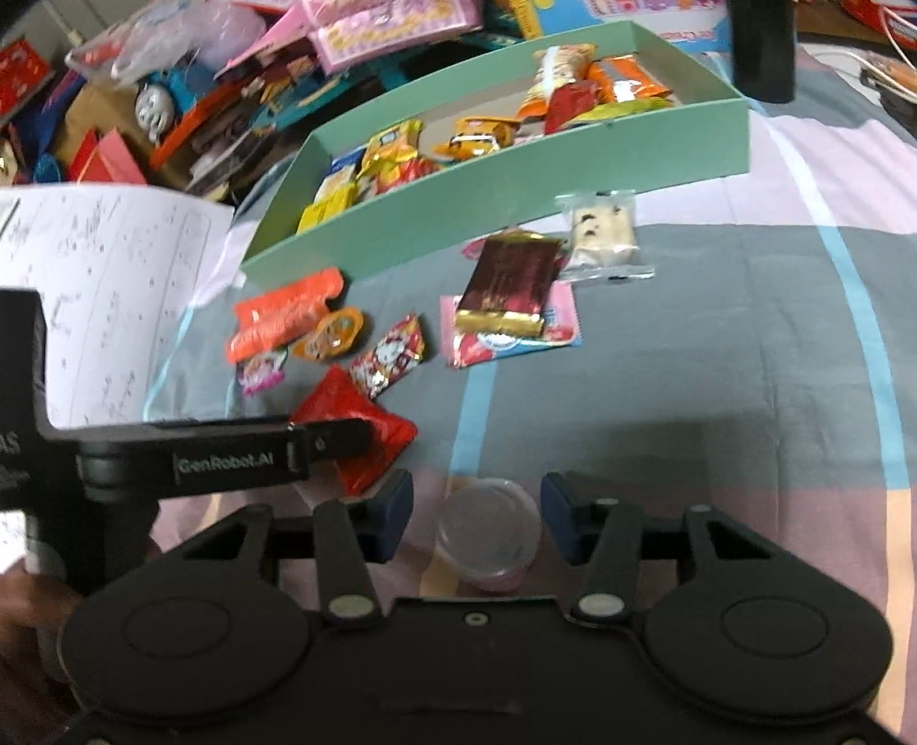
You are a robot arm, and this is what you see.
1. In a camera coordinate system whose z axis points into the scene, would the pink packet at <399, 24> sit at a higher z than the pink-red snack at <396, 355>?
yes
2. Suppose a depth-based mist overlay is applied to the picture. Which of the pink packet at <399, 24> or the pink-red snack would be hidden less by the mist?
the pink-red snack
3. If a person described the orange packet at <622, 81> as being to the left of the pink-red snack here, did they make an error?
yes
